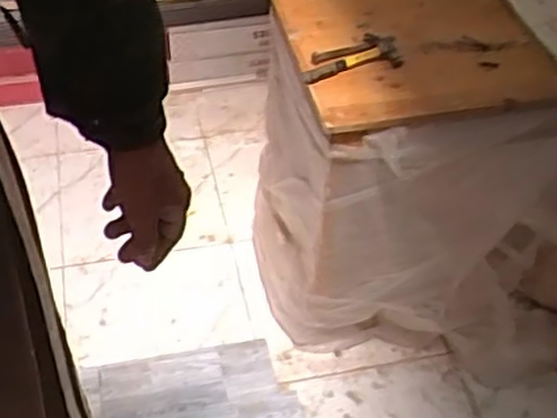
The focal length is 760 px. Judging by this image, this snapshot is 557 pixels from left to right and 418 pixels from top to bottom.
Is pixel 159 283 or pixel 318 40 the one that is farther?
pixel 159 283

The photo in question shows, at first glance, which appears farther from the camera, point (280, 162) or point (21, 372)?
point (280, 162)

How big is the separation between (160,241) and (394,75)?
1072mm

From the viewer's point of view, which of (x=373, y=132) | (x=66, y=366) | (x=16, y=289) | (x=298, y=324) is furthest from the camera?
(x=298, y=324)

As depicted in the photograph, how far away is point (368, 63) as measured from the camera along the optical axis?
160.1 centimetres

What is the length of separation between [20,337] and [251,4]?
6.795 ft

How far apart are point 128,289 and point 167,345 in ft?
0.689

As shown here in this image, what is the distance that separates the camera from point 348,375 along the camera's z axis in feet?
6.394

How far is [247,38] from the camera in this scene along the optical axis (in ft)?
8.183

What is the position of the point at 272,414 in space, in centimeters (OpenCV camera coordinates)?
(-1.2, 40.3, 149.0)

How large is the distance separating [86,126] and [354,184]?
3.649ft

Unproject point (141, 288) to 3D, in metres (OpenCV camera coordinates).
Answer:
(-0.388, 0.225, 2.135)

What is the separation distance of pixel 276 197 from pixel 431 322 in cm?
51.2

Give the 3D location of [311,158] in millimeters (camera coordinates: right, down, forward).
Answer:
(76, -115, 1740)

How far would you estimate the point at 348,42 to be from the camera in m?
1.658

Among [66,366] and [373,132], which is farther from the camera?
[373,132]

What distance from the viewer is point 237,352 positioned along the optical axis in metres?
1.806

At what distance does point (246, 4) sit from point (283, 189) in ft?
2.740

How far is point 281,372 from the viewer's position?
193.9 cm

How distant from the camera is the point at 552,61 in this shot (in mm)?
1668

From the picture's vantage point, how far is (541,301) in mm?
2022

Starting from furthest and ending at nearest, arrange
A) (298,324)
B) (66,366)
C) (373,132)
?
(298,324)
(373,132)
(66,366)

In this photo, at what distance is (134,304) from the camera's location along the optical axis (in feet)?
6.914
